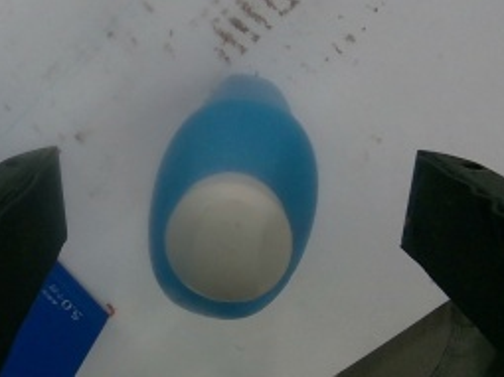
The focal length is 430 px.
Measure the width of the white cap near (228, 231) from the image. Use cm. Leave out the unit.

3.3

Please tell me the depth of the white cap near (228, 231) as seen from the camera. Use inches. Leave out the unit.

4.4

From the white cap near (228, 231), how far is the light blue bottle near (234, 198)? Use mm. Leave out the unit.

9

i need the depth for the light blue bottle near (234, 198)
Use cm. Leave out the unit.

11.3

